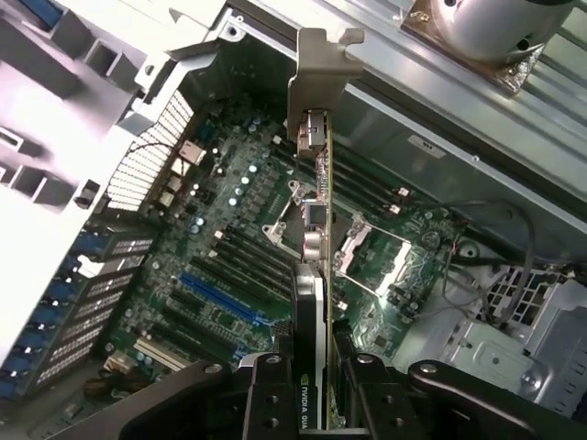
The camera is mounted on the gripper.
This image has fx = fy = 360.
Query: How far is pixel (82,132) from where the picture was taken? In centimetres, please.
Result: 40
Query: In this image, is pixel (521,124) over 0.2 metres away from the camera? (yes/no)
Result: Yes.
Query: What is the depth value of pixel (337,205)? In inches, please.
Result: 15
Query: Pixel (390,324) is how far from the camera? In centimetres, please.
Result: 39
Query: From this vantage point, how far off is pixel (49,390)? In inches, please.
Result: 12
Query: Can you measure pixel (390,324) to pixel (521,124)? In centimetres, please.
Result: 29
